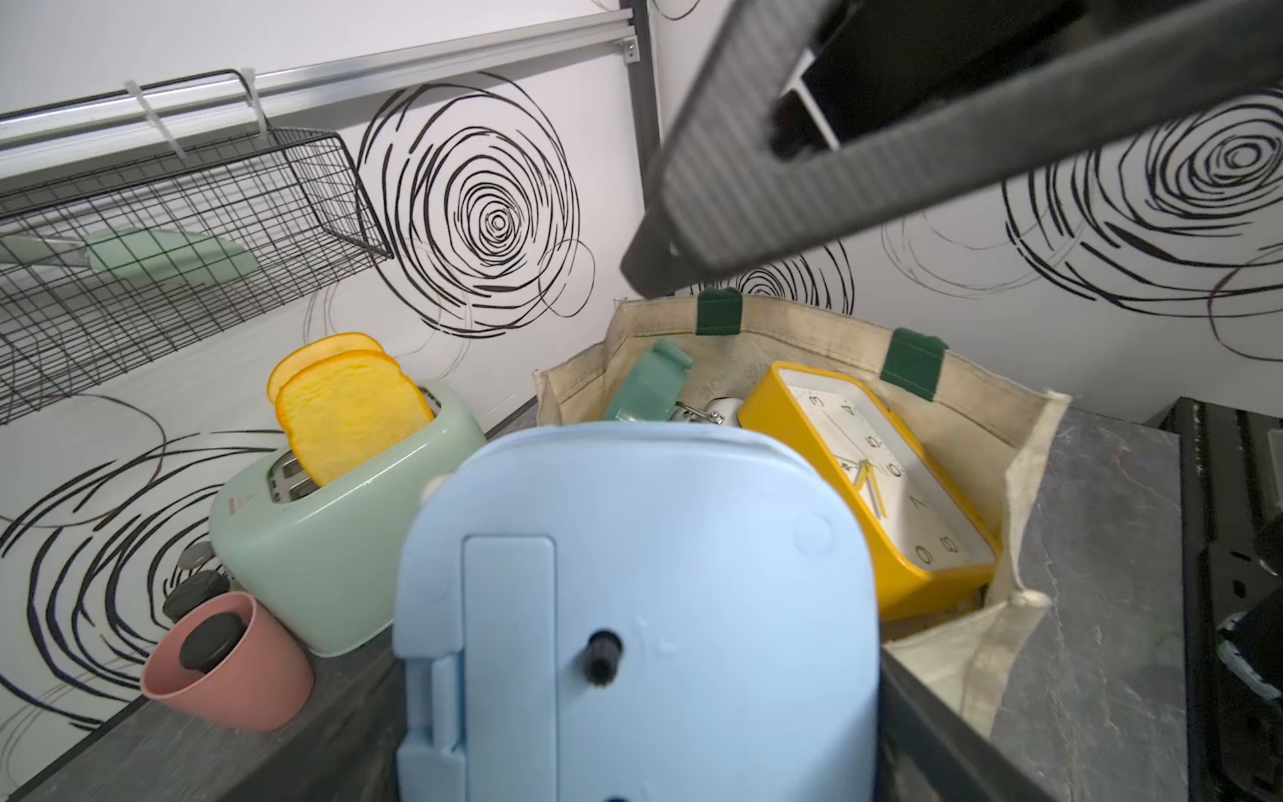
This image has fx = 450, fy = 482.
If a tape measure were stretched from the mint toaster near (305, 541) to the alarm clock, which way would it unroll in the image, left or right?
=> right
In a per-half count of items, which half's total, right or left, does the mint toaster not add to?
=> right
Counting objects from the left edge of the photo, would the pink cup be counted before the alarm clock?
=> yes
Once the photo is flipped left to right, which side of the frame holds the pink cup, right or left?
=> right
